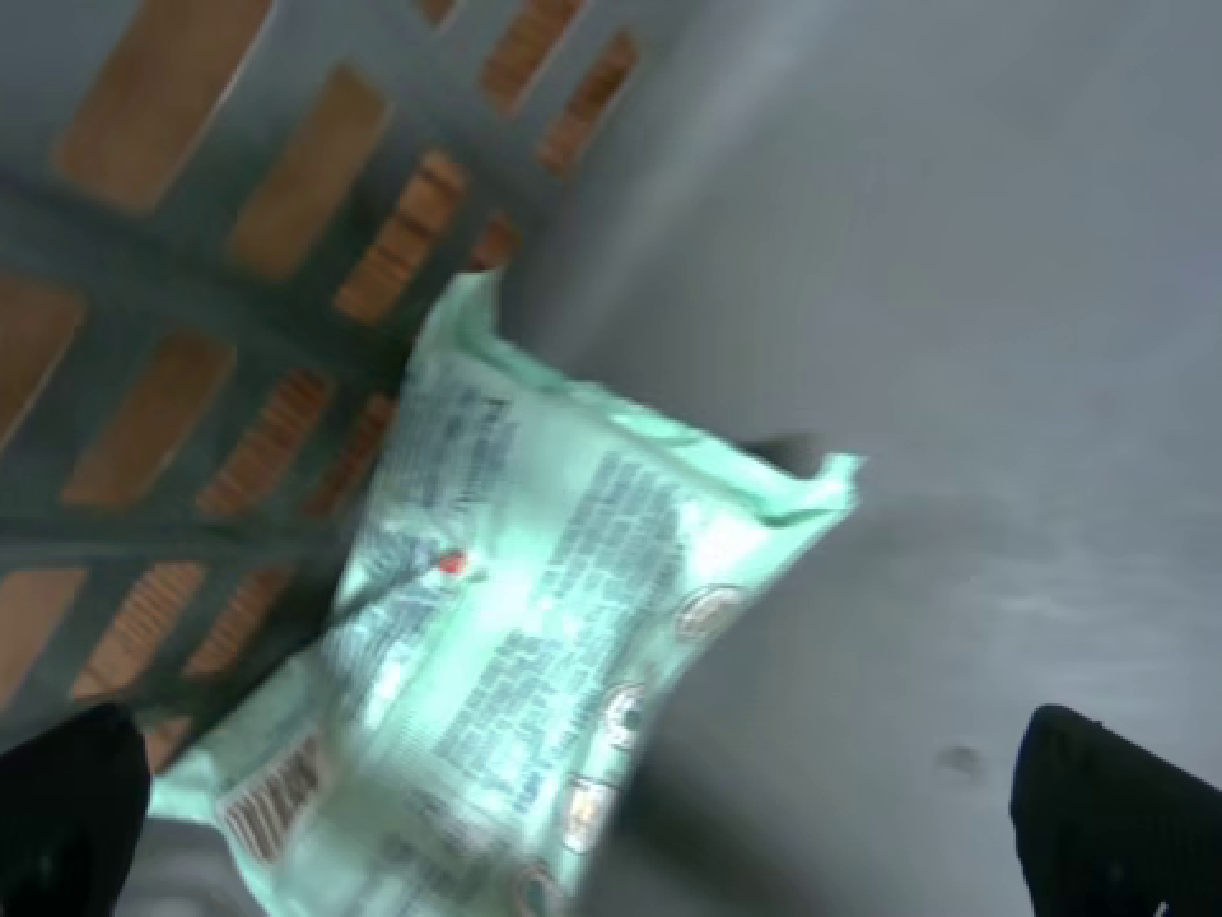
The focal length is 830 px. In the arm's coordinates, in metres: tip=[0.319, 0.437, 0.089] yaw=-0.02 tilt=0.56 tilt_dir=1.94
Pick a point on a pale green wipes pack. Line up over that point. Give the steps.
Pale green wipes pack: pixel (576, 536)
Where the gripper would land: (606, 696)
Error right in the picture ≈ -0.003 m
Error up in the picture ≈ 0.024 m
Picture right, in the arm's axes = (cos(yaw), sin(yaw)) = (cos(-0.02), sin(-0.02)) = (1.000, -0.020)
Picture up, in the arm's axes = (-sin(yaw), cos(yaw)) = (0.020, 1.000)
Move = error right × picture right + error up × picture up = -0.003 × (1.000, -0.020) + 0.024 × (0.020, 1.000) = (-0.003, 0.024) m
New position = tip + move = (0.319, 0.437) + (-0.003, 0.024) = (0.316, 0.461) m
Length of the move = √((-0.003)² + 0.024²) = 0.024 m
Already lined up (within 0.02 m)? 0.024 ≥ 0.02, so no
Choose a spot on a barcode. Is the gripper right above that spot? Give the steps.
Barcode: pixel (266, 806)
Where the gripper would land: (606, 696)
Error right in the picture ≈ -0.064 m
Error up in the picture ≈ -0.026 m
Picture right, in the arm's axes = (cos(yaw), sin(yaw)) = (cos(-0.02), sin(-0.02)) = (1.000, -0.020)
Picture up, in the arm's axes = (-sin(yaw), cos(yaw)) = (0.020, 1.000)
Move = error right × picture right + error up × picture up = -0.064 × (1.000, -0.020) + (-0.026) × (0.020, 1.000) = (-0.065, -0.025) m
New position = tip + move = (0.319, 0.437) + (-0.065, -0.025) = (0.254, 0.412) m
Length of the move = √((-0.065)² + (-0.025)²) = 0.070 m
Lined up (within 0.02 m)? 0.070 ≥ 0.02, so no
